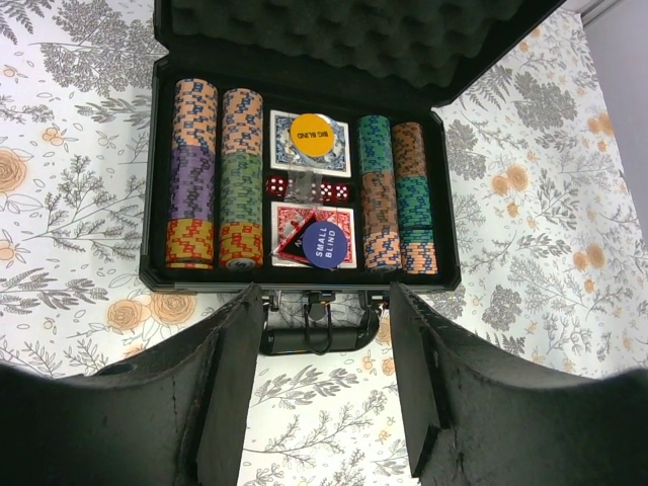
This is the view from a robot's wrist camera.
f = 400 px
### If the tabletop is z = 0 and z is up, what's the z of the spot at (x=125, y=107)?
It's 0.00m up.

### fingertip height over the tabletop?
The drop is 0.25m.

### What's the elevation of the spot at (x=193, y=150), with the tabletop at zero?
Its height is 0.05m.

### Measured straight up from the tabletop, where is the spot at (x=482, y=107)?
It's 0.00m up.

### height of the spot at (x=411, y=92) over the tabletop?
It's 0.06m up.

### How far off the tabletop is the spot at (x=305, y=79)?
Its height is 0.06m.

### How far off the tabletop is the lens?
It's 0.39m up.

